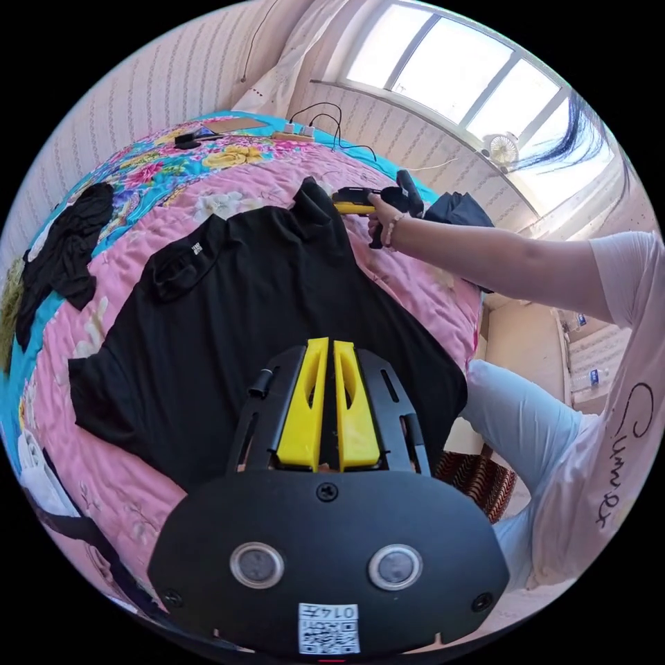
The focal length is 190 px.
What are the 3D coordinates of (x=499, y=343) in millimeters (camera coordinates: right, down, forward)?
(1533, 46, 1432)

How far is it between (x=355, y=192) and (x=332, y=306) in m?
0.310

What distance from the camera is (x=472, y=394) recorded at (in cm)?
46.1

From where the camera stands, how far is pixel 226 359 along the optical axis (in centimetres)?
27.3

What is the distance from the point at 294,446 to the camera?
0.063 meters

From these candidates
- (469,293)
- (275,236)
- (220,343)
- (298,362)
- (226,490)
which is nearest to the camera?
(226,490)

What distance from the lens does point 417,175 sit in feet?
3.865

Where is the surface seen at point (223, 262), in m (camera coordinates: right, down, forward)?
(-0.213, -0.146, 0.319)

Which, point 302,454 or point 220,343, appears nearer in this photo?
point 302,454

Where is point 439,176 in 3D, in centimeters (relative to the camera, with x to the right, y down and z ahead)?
(82.9, -128.6, 109.1)

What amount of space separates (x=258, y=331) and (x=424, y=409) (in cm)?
32.9

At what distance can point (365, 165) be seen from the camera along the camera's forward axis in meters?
0.681

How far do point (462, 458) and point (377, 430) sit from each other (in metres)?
0.771

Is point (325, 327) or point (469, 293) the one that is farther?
point (469, 293)

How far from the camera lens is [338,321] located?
34.4 centimetres

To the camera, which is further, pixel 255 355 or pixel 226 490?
pixel 255 355

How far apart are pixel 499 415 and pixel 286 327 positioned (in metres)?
0.572

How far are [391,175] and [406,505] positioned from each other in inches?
42.84

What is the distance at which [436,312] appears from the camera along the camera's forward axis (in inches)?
17.07

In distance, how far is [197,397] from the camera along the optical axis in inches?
9.48

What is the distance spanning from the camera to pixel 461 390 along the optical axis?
382 mm

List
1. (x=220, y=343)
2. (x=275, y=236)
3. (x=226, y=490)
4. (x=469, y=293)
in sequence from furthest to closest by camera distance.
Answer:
(x=469, y=293) → (x=275, y=236) → (x=220, y=343) → (x=226, y=490)

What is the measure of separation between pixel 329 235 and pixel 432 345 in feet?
1.053
